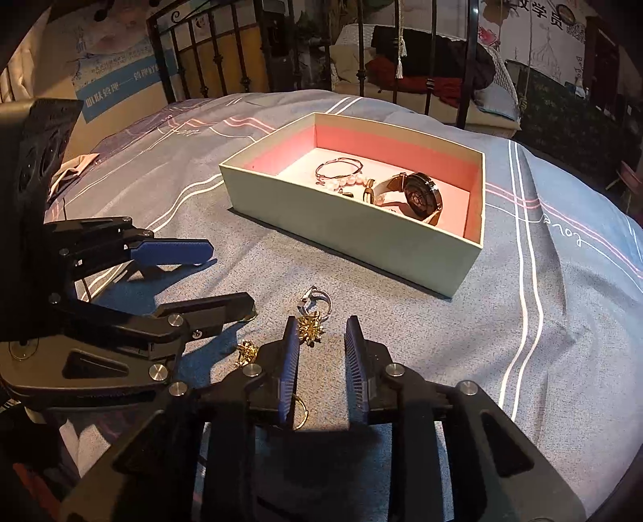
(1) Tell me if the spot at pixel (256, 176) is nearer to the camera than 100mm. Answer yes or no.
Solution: no
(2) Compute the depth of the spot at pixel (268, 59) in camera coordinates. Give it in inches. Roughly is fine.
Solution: 26in
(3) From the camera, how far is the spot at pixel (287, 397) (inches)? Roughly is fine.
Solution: 3in
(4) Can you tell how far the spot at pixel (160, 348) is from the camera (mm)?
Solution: 78mm
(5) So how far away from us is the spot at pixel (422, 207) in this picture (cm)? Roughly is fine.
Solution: 18cm
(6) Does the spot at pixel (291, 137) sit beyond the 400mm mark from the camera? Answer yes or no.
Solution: no
